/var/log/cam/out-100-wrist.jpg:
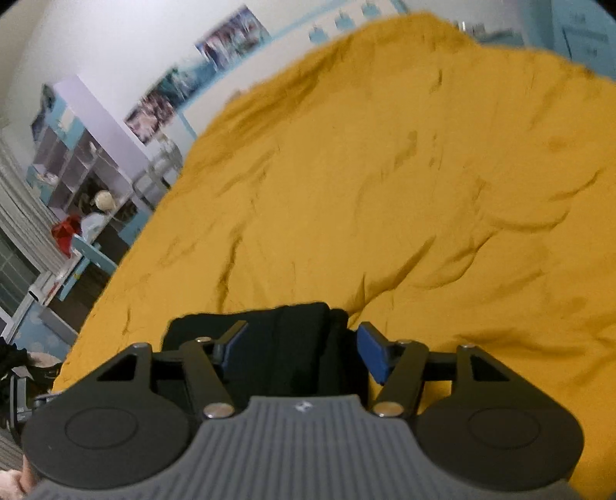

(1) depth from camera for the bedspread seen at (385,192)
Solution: The distance between the lens and the bedspread seen at (385,192) is 359 mm.
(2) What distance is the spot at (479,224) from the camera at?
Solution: The spot at (479,224) has a depth from the camera of 221 mm.
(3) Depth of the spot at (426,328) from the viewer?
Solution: The camera sees the spot at (426,328) at a depth of 186 mm.
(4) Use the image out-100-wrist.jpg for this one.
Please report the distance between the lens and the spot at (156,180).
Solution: From where the picture was taken, the spot at (156,180) is about 1659 mm away.
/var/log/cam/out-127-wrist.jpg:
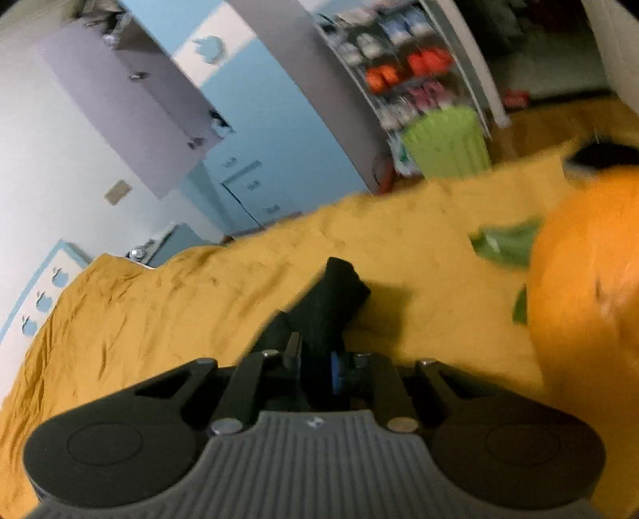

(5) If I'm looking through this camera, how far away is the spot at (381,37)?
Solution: The spot at (381,37) has a depth from the camera of 974 mm.
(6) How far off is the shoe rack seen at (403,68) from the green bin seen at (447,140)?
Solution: Between the green bin seen at (447,140) and the shoe rack seen at (403,68), the distance is 420 mm.
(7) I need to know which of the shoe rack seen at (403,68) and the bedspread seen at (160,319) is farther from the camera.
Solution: Between the shoe rack seen at (403,68) and the bedspread seen at (160,319), the object deeper in the scene is the shoe rack.
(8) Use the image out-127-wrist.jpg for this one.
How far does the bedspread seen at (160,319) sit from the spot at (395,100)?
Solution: A straight line from the spot at (395,100) to the bedspread seen at (160,319) would be 1296 mm long.
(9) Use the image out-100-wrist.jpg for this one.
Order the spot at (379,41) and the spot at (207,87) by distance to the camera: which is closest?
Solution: Comparing how far the spot at (379,41) and the spot at (207,87) are from the camera, the nearer is the spot at (379,41).
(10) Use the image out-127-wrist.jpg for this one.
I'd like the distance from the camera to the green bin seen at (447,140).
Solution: The distance from the camera to the green bin seen at (447,140) is 956 mm.
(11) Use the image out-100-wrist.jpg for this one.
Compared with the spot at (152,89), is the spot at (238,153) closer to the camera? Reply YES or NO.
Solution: YES
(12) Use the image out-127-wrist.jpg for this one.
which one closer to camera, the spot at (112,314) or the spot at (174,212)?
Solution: Of the spot at (112,314) and the spot at (174,212), the one in front from the camera's view is the spot at (112,314).
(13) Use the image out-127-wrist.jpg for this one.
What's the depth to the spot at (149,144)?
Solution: Relative to the camera, the spot at (149,144) sits at a depth of 1224 mm.
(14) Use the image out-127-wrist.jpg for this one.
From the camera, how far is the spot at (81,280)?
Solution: The camera sees the spot at (81,280) at a depth of 1068 mm.
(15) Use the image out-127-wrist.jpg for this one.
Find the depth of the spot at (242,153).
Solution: The z-distance from the camera to the spot at (242,153) is 1308 mm.
